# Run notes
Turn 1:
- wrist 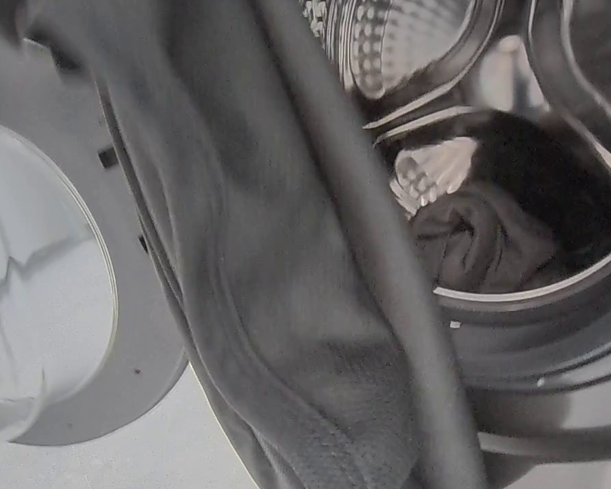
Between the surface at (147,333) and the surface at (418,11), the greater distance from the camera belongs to the surface at (418,11).
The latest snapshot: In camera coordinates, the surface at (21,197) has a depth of twenty-five centimetres.
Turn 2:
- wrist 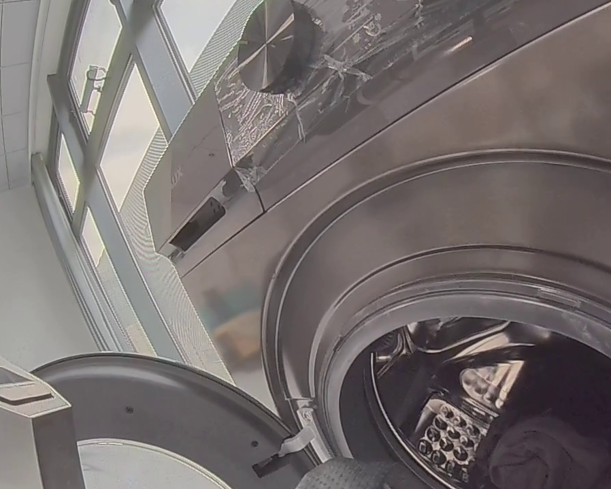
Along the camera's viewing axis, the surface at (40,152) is three hundred thirty-seven centimetres out.
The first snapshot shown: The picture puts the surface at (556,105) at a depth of thirty-two centimetres.
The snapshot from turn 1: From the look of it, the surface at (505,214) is twenty-nine centimetres from the camera.
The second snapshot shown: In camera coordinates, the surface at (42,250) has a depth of three hundred forty-four centimetres.
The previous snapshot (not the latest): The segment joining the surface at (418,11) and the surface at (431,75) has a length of eight centimetres.
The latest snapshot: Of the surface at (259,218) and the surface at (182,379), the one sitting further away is the surface at (182,379).
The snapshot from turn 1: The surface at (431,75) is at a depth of forty-one centimetres.
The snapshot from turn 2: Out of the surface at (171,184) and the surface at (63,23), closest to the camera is the surface at (171,184).
